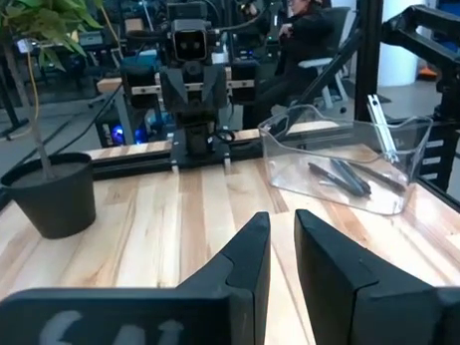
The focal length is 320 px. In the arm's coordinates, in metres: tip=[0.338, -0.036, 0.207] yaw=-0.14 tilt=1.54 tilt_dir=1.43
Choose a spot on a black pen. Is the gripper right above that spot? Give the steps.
Black pen: at (356, 190)
Where the gripper would land: below the picture
Error right in the picture ≈ 0.137 m
Error up in the picture ≈ 0.345 m
Picture right, in the arm's axes = (cos(yaw), sin(yaw)) = (cos(-0.14), sin(-0.14)) = (0.990, -0.140)
Picture up, in the arm's axes = (-sin(yaw), cos(yaw)) = (0.140, 0.990)
Move = error right · picture right + error up · picture up = 0.137 · (0.990, -0.140) + 0.345 · (0.140, 0.990) = (0.184, 0.322) m
New position = tip + move = (0.338, -0.036) + (0.184, 0.322) = (0.522, 0.286) m
Distance to move = √(0.184² + 0.322²) = 0.371 m
Lined up (within 0.02 m)? 0.371 ≥ 0.02, so no
